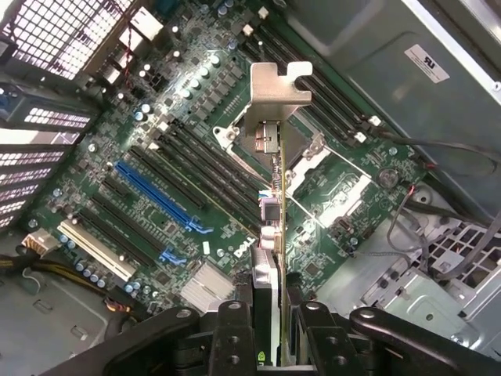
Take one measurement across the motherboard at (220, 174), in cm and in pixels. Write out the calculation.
Real size ≈ 29.0 cm
Edge pixels: (115, 87), (335, 270)
Size in the image = √((335 - 115)² + (270 - 87)²) = 286 px
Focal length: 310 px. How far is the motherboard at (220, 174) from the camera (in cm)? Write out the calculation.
Depth = focal length × real size / size in the image = 310 × 29.0 / 286 = 31.4 cm
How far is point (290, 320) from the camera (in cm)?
11.7
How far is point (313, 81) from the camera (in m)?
0.297
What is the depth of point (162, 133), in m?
0.293
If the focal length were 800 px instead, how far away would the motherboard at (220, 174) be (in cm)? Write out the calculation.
Depth = focal length × real size / size in the image = 800 × 29.0 / 286 = 81.1 cm
